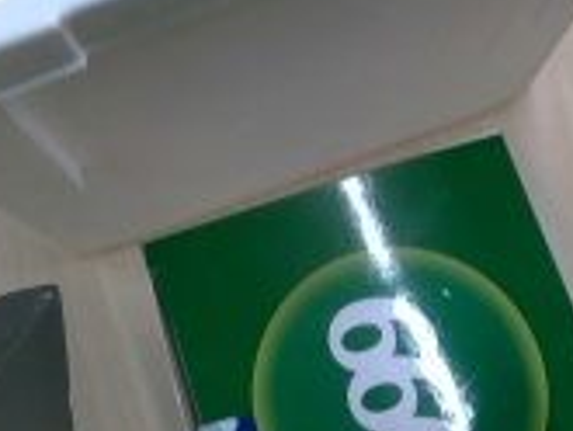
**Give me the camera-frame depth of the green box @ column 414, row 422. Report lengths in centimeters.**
About 13.5 centimeters

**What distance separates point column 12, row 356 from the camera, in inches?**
About 3.2 inches

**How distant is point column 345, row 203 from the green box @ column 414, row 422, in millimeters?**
About 44 millimeters

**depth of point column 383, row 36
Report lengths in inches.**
About 6.1 inches

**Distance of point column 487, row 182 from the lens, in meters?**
About 0.150 meters

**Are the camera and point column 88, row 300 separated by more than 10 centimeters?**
Yep

